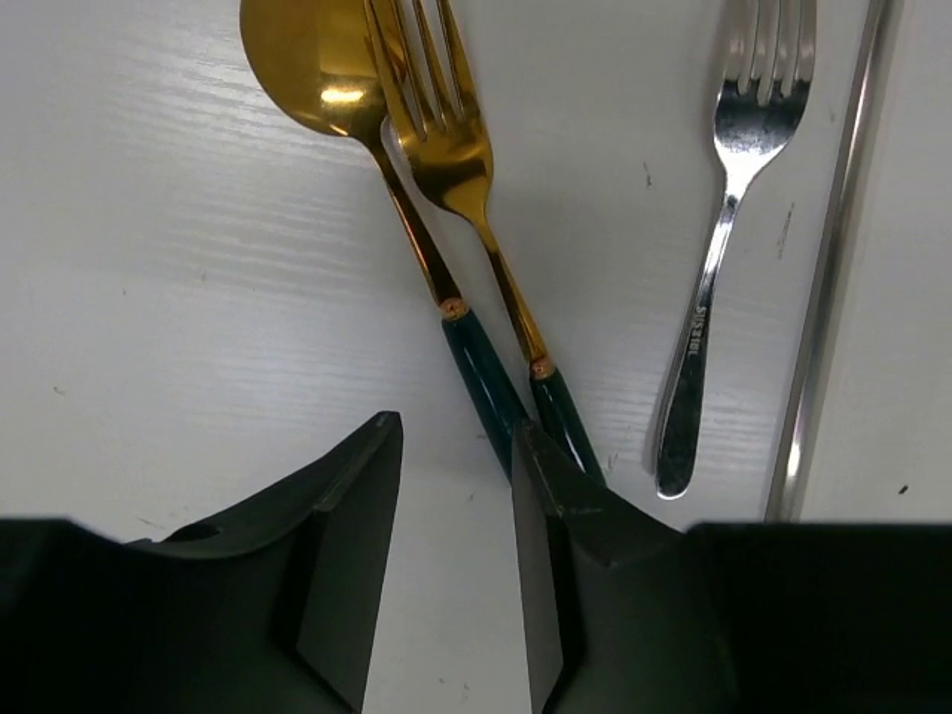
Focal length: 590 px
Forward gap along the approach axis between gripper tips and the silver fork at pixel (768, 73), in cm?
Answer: 7.4 centimetres
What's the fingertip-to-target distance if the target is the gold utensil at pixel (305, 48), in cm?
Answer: 10.1 centimetres
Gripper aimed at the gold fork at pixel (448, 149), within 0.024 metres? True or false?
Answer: false
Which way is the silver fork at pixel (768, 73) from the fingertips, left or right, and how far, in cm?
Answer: right by 8.3 centimetres
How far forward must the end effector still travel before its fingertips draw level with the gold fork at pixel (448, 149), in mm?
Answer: 61 millimetres
